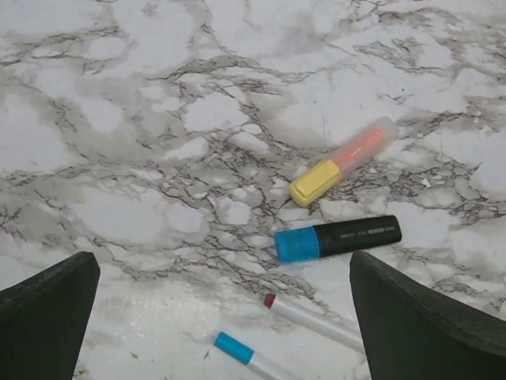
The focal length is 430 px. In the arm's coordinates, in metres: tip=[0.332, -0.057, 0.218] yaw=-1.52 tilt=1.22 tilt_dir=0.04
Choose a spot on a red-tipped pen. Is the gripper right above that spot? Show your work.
Red-tipped pen: at (310, 322)
Where the gripper would land: (221, 317)
Error right in the image ≈ 0.070 m
Error up in the image ≈ -0.004 m
Image right, in the arm's axes = (cos(yaw), sin(yaw)) = (cos(-1.52), sin(-1.52)) = (0.051, -0.999)
Image up, in the arm's axes = (-sin(yaw), cos(yaw)) = (0.999, 0.051)
Move = error right * image right + error up * image up = 0.070 * (0.051, -0.999) + (-0.004) * (0.999, 0.051) = (0.000, -0.070) m
Goal = tip + move = (0.332, -0.057) + (0.000, -0.070) = (0.332, -0.127) m
Distance to move = sqrt(0.000^2 + (-0.070)^2) = 0.070 m
Lined up (within 0.02 m)? 0.070 >= 0.02, so no
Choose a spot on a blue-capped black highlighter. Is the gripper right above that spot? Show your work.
Blue-capped black highlighter: at (337, 238)
Where the gripper would land: (221, 317)
Error right in the image ≈ 0.093 m
Error up in the image ≈ 0.061 m
Image right, in the arm's axes = (cos(yaw), sin(yaw)) = (cos(-1.52), sin(-1.52)) = (0.051, -0.999)
Image up, in the arm's axes = (-sin(yaw), cos(yaw)) = (0.999, 0.051)
Move = error right * image right + error up * image up = 0.093 * (0.051, -0.999) + 0.061 * (0.999, 0.051) = (0.066, -0.090) m
Goal = tip + move = (0.332, -0.057) + (0.066, -0.090) = (0.398, -0.147) m
Distance to move = sqrt(0.066^2 + (-0.090)^2) = 0.112 m
Lined up (within 0.02 m)? 0.112 >= 0.02, so no
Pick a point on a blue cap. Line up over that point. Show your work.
Blue cap: at (234, 348)
Where the gripper would land: (221, 317)
Error right in the image ≈ 0.011 m
Error up in the image ≈ -0.024 m
Image right, in the arm's axes = (cos(yaw), sin(yaw)) = (cos(-1.52), sin(-1.52)) = (0.051, -0.999)
Image up, in the arm's axes = (-sin(yaw), cos(yaw)) = (0.999, 0.051)
Move = error right * image right + error up * image up = 0.011 * (0.051, -0.999) + (-0.024) * (0.999, 0.051) = (-0.023, -0.012) m
Goal = tip + move = (0.332, -0.057) + (-0.023, -0.012) = (0.309, -0.069) m
Distance to move = sqrt((-0.023)^2 + (-0.012)^2) = 0.026 m
Already lined up (within 0.02 m)? 0.026 >= 0.02, so no
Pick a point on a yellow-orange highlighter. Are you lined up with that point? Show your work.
Yellow-orange highlighter: at (344, 160)
Where the gripper would land: (221, 317)
Error right in the image ≈ 0.105 m
Error up in the image ≈ 0.131 m
Image right, in the arm's axes = (cos(yaw), sin(yaw)) = (cos(-1.52), sin(-1.52)) = (0.051, -0.999)
Image up, in the arm's axes = (-sin(yaw), cos(yaw)) = (0.999, 0.051)
Move = error right * image right + error up * image up = 0.105 * (0.051, -0.999) + 0.131 * (0.999, 0.051) = (0.136, -0.098) m
Goal = tip + move = (0.332, -0.057) + (0.136, -0.098) = (0.468, -0.155) m
Distance to move = sqrt(0.136^2 + (-0.098)^2) = 0.168 m
Lined up (within 0.02 m)? 0.168 >= 0.02, so no
